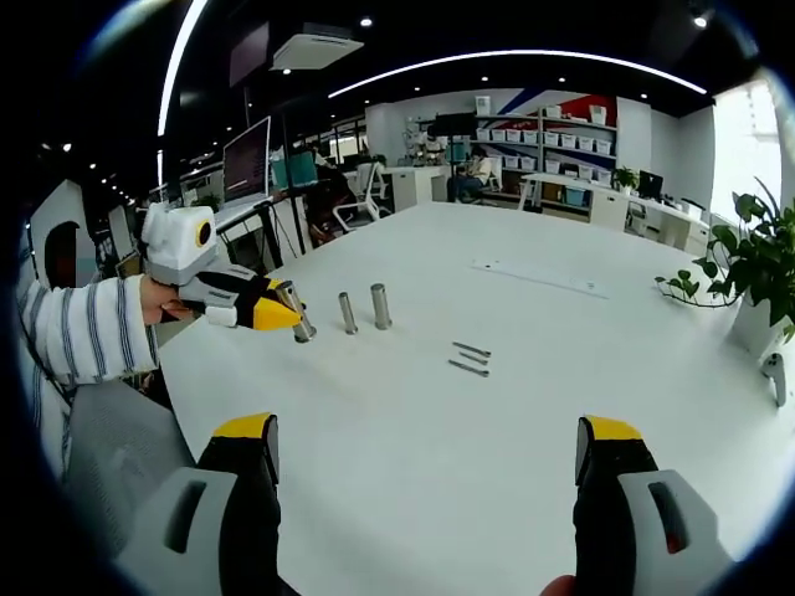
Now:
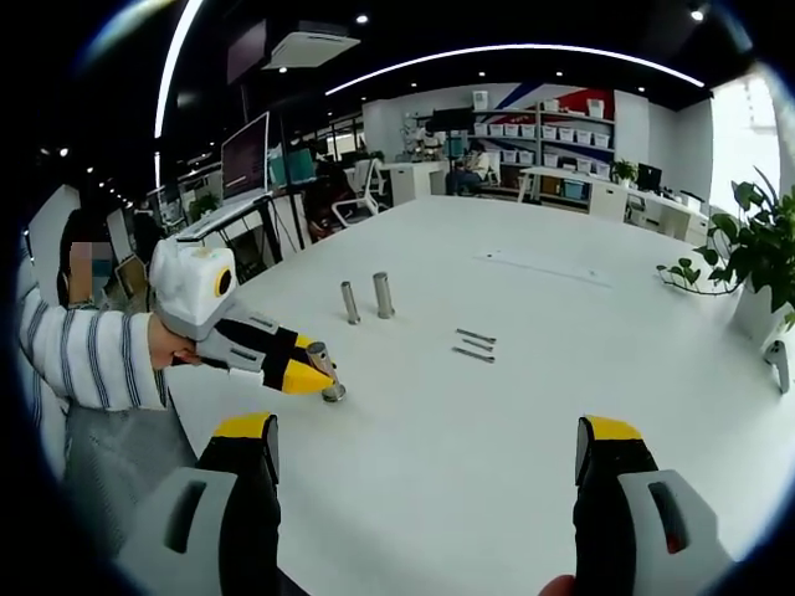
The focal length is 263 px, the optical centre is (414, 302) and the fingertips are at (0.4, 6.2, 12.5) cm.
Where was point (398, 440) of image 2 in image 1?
[394, 448]
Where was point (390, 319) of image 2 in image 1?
[388, 330]
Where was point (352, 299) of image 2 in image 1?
[349, 310]
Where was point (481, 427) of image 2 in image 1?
[475, 439]
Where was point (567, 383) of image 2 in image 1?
[561, 395]
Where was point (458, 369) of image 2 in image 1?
[454, 382]
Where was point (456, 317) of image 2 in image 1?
[453, 327]
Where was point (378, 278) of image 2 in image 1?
[375, 290]
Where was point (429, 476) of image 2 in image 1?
[424, 483]
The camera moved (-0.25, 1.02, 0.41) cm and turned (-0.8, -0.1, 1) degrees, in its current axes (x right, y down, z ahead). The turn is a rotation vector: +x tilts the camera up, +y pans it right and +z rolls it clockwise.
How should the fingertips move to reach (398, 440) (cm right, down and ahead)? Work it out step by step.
Same point in image 1: (394, 448)
Lens distortion: too large to triangulate
Estimated depth ≈ 21.5 cm
Right of the camera ≈ -1.5 cm
Down from the camera ≈ 12.4 cm
From the fingertips = (right, down, depth) − fingertips = (-1.5, 12.4, 21.5) − (0.4, 6.2, 12.5) = (-1.9, 6.2, 9.0) cm
Between the fingers? no
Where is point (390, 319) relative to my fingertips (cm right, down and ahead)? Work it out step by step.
Same point in image 1: (388, 330)
Lens distortion: small
Corrected for the turn = (388, 330) rotated by (0.8, 0.1, -1) degrees = (389, 327)
Shift in y = 327 − 319 = 8 px, too small to triangulate
Estimated depth ≈ 37.1 cm
Right of the camera = (x − centre x) × depth / focal length = (390 − 414) × 37.1 / 263 = -3.4 cm
Down from the camera = (y − centre y) × depth / focal length = (319 − 302) × 37.1 / 263 = 2.4 cm
From the fingertips = (right, down, depth) − fingertips = (-3.4, 2.4, 37.1) − (0.4, 6.2, 12.5) = (-3.8, -3.8, 24.6) cm
Between the fingers? no
